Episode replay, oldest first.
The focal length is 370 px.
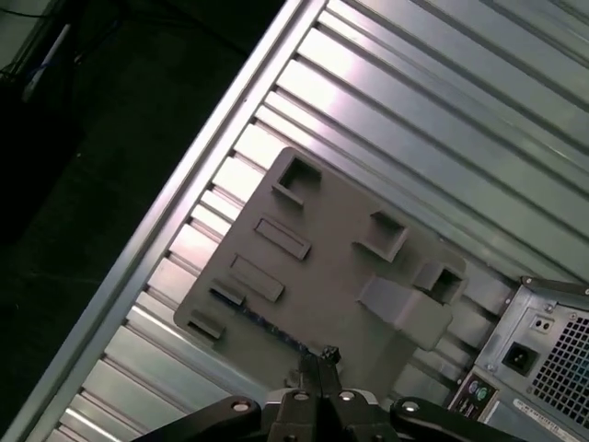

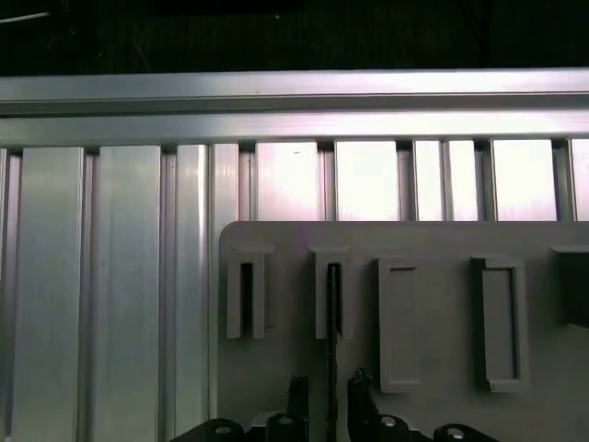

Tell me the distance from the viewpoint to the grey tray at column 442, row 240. 0.173 metres
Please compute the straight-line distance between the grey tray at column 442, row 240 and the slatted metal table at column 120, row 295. 0.157 metres
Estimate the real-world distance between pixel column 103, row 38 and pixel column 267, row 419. 1.168 metres
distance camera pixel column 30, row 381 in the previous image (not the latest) 1.131 metres
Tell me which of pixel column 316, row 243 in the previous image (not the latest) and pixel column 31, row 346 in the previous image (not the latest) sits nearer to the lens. pixel column 316, row 243 in the previous image (not the latest)
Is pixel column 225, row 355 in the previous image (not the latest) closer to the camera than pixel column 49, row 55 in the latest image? yes
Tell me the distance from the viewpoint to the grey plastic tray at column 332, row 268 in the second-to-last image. 0.357 metres
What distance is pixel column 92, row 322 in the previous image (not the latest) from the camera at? 0.356 metres
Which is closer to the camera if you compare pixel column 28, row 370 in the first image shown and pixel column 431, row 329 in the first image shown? pixel column 431, row 329 in the first image shown
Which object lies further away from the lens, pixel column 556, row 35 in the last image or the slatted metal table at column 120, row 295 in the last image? pixel column 556, row 35 in the last image
